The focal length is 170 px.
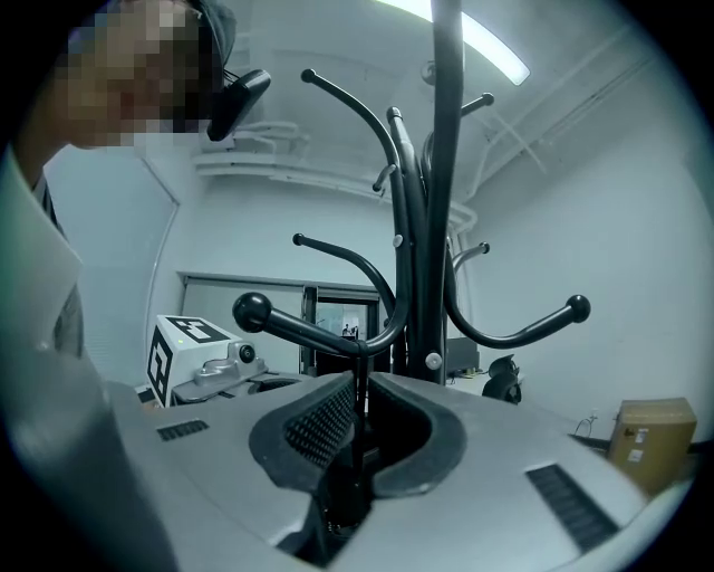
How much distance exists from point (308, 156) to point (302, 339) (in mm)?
1933

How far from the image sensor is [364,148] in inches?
73.22

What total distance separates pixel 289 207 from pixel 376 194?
3.307 ft

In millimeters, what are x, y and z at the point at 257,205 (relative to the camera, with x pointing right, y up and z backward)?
(-1163, 895, -1620)

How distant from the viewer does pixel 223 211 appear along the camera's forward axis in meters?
1.493

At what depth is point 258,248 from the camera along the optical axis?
1.539 metres

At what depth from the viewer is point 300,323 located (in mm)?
92

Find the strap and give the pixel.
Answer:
(360, 404)

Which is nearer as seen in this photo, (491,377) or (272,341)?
(491,377)

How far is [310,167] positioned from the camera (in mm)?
1448

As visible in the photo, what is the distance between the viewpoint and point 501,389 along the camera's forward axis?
2.126ft

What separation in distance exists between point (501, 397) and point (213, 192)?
3118 mm

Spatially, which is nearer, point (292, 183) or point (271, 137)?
point (271, 137)

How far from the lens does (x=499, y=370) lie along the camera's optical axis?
102.0 cm

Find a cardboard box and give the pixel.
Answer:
(653, 431)

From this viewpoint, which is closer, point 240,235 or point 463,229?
point 240,235

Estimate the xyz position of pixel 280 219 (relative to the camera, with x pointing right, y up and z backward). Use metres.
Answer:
(-0.870, 0.707, -1.666)

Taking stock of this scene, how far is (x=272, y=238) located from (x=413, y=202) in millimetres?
1786

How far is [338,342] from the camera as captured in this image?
0.349 ft
